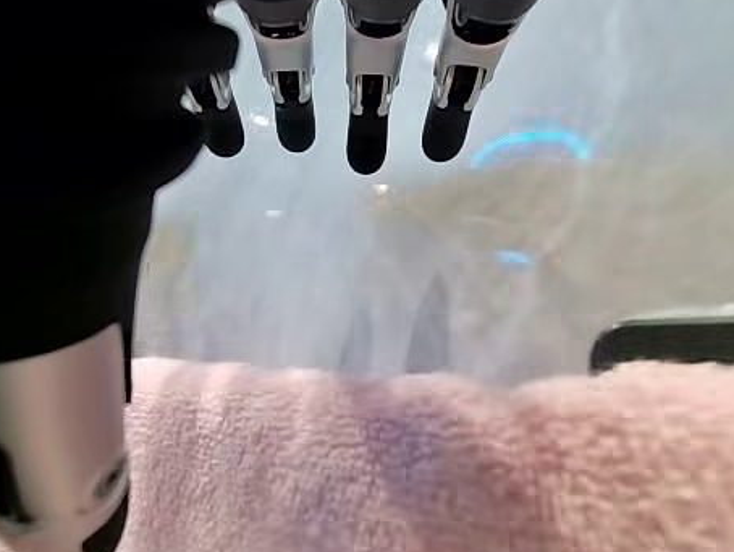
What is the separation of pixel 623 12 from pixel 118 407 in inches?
8.38

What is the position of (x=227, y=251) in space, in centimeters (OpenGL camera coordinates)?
(-8.2, 1.4, -29.3)

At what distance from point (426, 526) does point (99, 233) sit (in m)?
0.115

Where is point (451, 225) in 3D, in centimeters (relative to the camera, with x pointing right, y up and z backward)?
(3.5, 2.1, -21.5)

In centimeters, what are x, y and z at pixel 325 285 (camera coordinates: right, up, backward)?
(-2.0, -0.5, -24.4)

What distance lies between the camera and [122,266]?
0.198 ft

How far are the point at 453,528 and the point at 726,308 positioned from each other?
97 millimetres

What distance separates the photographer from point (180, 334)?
0.970ft

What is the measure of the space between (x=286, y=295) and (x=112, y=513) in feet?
0.612

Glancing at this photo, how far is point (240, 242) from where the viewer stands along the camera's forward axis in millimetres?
288

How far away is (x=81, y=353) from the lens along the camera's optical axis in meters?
0.059

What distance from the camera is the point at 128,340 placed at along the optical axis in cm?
6.8

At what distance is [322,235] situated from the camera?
0.832ft

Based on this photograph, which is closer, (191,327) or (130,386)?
(130,386)

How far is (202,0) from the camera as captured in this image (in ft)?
0.178

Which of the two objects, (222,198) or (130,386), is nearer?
(130,386)

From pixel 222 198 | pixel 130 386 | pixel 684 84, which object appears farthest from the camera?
pixel 222 198

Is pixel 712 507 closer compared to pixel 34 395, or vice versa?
pixel 34 395

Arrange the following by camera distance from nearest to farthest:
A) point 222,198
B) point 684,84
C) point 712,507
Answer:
point 712,507
point 684,84
point 222,198

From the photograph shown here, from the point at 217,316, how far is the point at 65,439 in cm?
22.7

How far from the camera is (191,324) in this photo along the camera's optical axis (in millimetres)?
293

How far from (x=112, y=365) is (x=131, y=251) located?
1.5 cm

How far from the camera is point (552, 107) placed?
20.1cm
